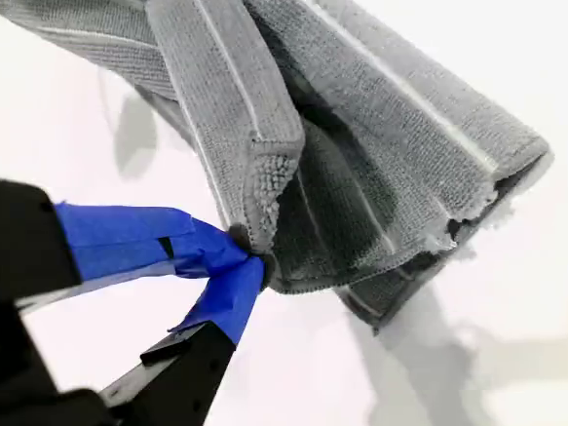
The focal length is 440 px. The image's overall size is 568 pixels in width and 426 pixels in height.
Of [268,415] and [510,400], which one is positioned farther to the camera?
[268,415]

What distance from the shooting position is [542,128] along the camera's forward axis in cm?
15.8

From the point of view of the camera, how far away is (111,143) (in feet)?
1.088

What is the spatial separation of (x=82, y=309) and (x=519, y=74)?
39.3 cm

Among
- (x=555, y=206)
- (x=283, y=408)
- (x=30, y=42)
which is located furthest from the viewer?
(x=30, y=42)

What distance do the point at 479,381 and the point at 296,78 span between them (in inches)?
5.77

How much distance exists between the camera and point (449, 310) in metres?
0.188

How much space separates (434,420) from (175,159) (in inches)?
8.22

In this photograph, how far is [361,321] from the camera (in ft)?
0.703

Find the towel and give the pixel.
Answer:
(387, 111)

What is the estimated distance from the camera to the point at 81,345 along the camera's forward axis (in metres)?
0.421

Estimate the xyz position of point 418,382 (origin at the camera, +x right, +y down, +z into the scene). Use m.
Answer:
(0.062, 0.079, 0.203)

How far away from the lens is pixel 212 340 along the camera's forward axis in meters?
0.102

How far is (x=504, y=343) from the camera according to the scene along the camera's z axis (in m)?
0.176

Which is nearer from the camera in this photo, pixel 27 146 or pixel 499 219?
pixel 499 219

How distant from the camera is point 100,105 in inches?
13.00

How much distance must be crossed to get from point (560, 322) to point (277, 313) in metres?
0.139

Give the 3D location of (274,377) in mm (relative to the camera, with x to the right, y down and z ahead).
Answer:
(-6, 97, 260)
